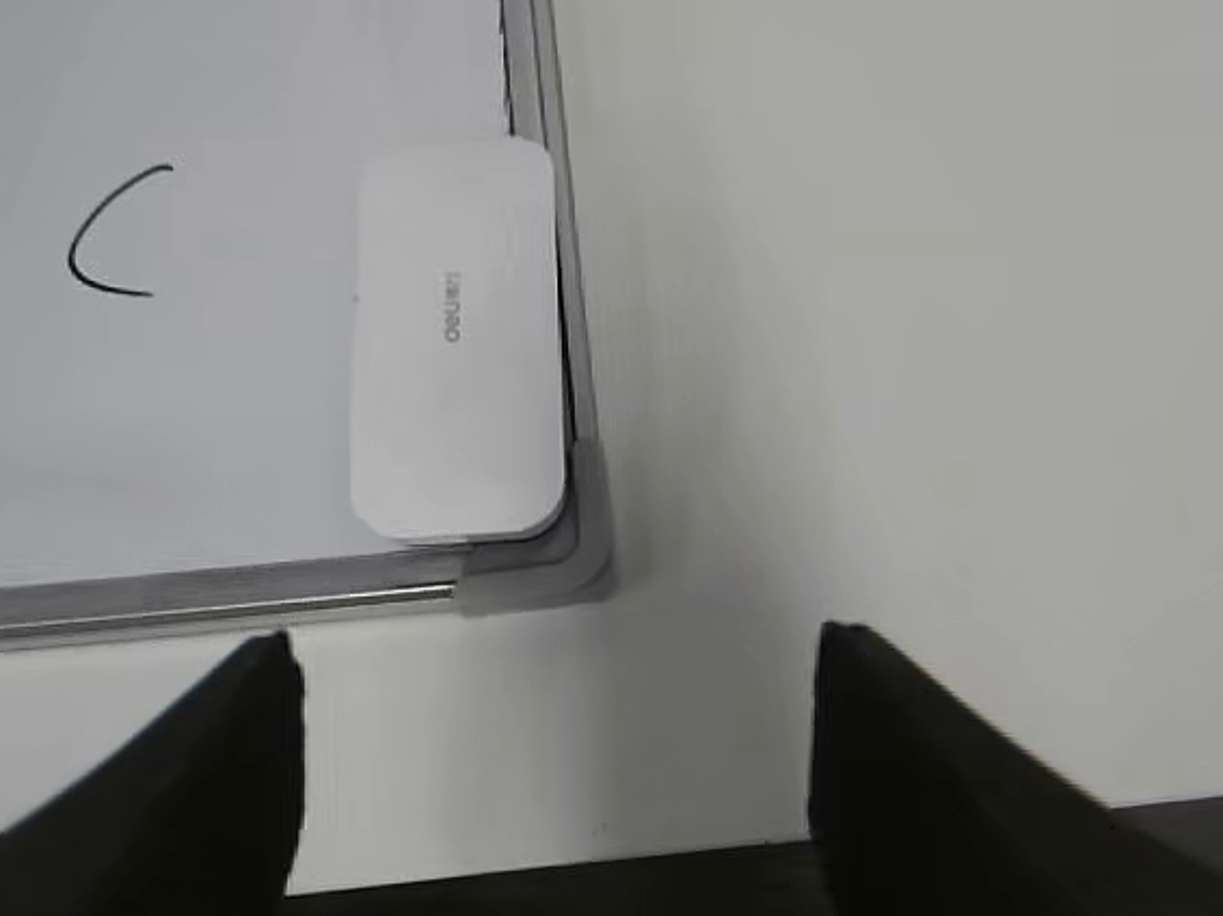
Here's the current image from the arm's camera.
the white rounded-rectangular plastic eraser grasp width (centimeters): 6.1
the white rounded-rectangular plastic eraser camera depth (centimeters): 30.4
